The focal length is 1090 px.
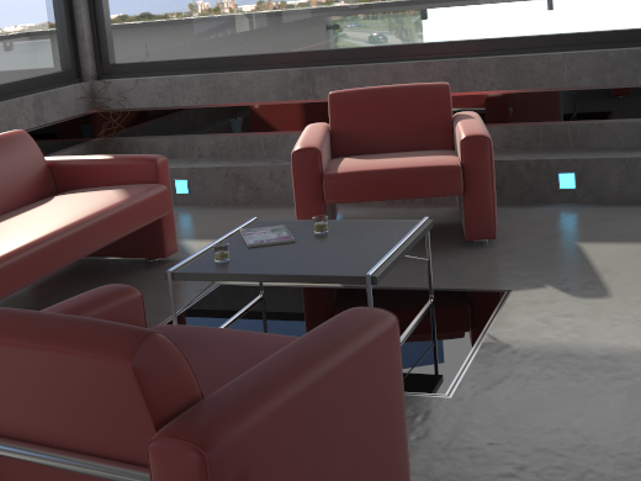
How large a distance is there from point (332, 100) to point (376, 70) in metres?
0.94

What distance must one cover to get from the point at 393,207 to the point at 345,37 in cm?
144

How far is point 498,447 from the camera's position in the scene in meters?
3.89

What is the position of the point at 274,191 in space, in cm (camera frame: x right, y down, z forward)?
(-35, -36, 813)

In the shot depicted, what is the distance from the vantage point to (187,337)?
366cm

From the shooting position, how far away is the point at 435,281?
589 cm

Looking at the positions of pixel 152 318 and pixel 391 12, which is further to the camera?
pixel 391 12

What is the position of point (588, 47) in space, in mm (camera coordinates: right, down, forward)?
(1843, -1332, 7621)

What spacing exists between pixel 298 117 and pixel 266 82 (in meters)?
0.37

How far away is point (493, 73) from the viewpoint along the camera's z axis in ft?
25.5

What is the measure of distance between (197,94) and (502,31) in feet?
7.85

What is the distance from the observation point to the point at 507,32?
25.7ft

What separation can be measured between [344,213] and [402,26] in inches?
59.8

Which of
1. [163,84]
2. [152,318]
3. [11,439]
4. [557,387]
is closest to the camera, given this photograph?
[11,439]

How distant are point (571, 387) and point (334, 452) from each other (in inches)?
65.8

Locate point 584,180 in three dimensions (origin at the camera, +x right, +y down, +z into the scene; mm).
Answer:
(1747, -400, 7367)

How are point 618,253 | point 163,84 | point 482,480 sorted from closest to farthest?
point 482,480 < point 618,253 < point 163,84

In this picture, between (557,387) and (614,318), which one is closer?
(557,387)

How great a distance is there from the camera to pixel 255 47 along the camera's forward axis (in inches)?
334

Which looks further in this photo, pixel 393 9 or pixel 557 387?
pixel 393 9

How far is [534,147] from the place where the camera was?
25.6ft

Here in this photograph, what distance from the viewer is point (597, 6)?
7.60m

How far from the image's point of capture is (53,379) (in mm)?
2695
